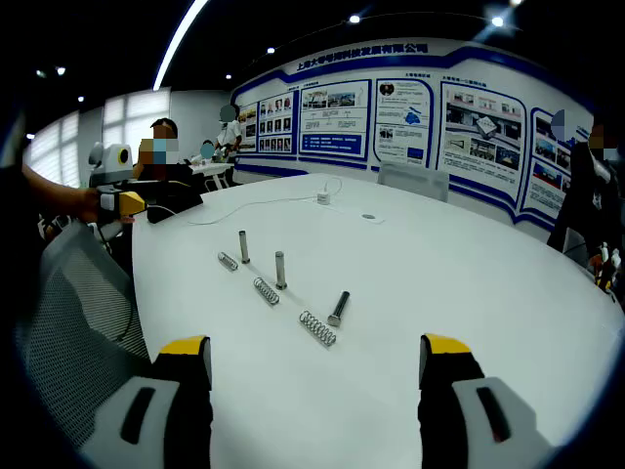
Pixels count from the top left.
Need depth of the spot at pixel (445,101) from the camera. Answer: Maybe 139.8cm.
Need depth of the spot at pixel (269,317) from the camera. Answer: Maybe 24.3cm.
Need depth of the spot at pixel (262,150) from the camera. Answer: Maybe 358.2cm.
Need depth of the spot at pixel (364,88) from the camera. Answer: Maybe 191.9cm.
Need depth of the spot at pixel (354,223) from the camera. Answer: Maybe 54.5cm.
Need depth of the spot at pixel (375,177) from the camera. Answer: Maybe 231.0cm.
